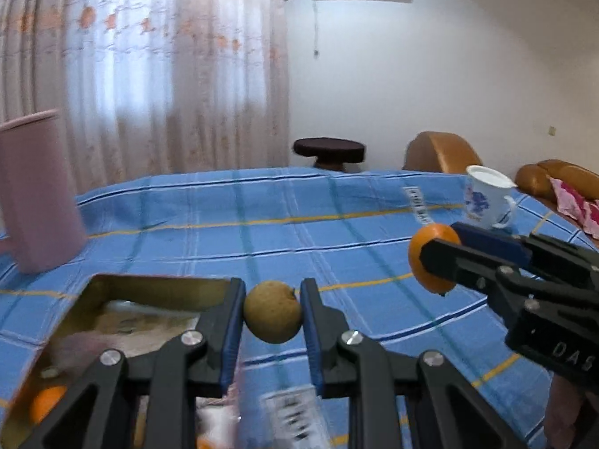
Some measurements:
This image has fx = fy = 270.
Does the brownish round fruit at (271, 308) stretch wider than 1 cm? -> Yes.
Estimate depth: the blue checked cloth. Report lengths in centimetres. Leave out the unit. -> 39.1
